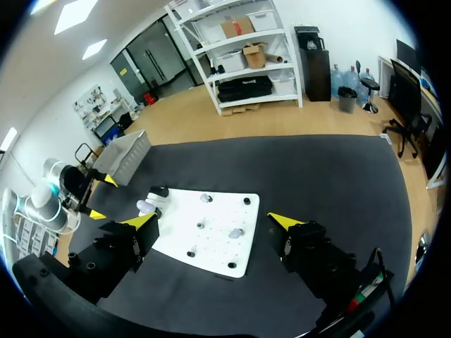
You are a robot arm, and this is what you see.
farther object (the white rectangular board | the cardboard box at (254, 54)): The cardboard box.
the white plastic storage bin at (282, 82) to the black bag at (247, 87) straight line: 47.5cm.
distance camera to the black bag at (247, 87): 173.8cm.
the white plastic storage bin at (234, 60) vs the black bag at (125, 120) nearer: The white plastic storage bin.
